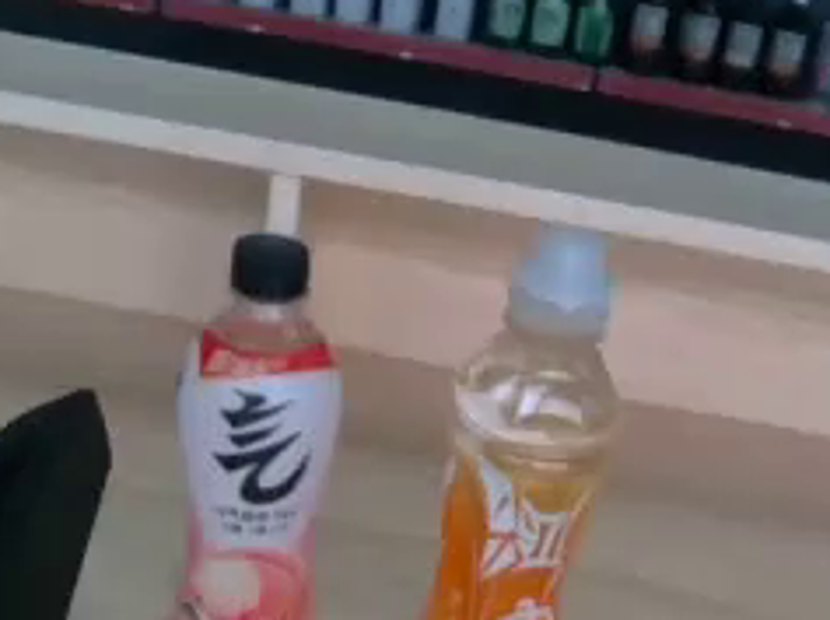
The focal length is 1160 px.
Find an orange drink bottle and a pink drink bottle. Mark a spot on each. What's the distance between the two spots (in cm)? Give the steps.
Orange drink bottle: at (516, 495), depth ~ 41.5 cm
Pink drink bottle: at (257, 460), depth ~ 40.9 cm
Gap across the image ~ 9.3 cm
Depth gap = 41.5 - 40.9 = 0.6 cm
Total distance = sqrt(gap across the image**2 + depth gap**2) = sqrt(9.3**2 + 0.6**2) = 9.3 cm
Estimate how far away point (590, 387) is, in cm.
41.0
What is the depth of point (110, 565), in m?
0.58
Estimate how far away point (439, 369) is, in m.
0.77
